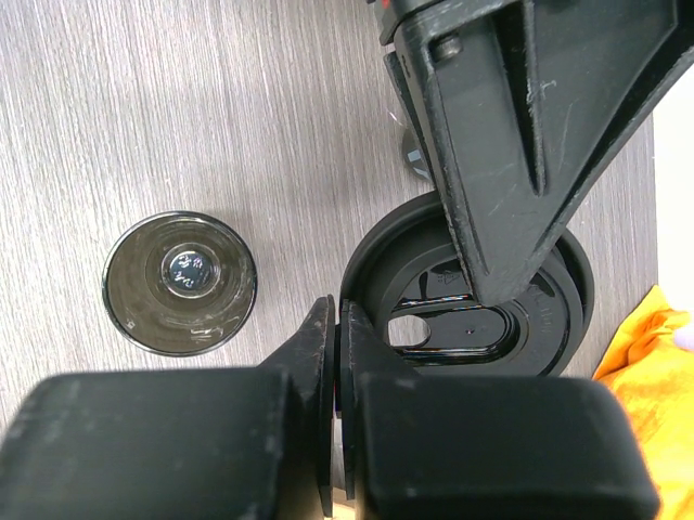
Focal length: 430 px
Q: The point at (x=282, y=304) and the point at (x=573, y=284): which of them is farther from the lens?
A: point at (x=282, y=304)
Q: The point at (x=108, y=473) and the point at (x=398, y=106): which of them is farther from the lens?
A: point at (x=398, y=106)
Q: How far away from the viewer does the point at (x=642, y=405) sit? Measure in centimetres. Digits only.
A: 42.0
